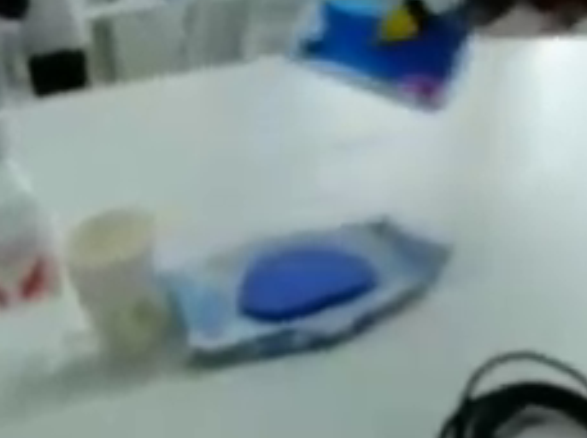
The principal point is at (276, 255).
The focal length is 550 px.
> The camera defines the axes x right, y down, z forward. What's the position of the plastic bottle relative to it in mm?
(-161, -7, 293)
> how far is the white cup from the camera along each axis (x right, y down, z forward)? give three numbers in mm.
(-110, 9, 341)
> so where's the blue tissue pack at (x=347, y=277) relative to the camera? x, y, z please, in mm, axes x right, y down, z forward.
(52, 35, 419)
